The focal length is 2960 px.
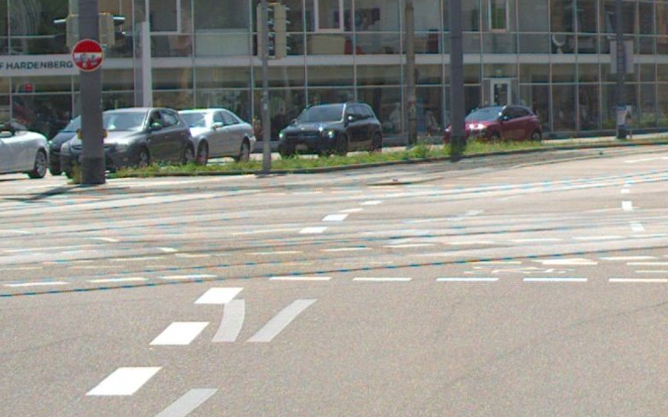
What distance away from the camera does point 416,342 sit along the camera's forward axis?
1888 cm

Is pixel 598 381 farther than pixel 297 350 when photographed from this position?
No

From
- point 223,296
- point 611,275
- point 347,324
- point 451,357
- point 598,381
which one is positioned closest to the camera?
point 598,381

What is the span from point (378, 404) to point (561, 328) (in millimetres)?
4429

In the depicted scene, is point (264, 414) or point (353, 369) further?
point (353, 369)

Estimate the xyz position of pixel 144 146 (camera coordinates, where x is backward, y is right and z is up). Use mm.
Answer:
(-62770, -3989, 1300)

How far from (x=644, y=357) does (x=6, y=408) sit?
4297mm

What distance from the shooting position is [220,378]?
17.0m

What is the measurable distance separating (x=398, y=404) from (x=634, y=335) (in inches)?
162

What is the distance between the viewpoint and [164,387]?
53.9 ft

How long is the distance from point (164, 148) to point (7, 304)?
41.0 metres

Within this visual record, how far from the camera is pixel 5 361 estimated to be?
58.9 ft

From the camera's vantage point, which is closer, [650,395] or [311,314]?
[650,395]

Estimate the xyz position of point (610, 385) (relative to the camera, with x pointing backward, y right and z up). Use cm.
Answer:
(-1630, 152, -97)

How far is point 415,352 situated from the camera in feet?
60.3

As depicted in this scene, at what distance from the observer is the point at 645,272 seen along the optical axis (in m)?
24.6

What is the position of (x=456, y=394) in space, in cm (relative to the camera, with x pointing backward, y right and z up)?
(-1588, 66, -100)

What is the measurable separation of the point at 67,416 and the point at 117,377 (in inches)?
75.8

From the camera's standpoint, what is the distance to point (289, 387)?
1634 centimetres

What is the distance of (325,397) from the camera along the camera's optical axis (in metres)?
15.8

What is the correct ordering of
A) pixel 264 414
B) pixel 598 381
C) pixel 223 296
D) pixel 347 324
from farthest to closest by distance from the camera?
1. pixel 223 296
2. pixel 347 324
3. pixel 598 381
4. pixel 264 414

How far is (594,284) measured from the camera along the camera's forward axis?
922 inches

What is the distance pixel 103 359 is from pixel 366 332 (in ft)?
7.41
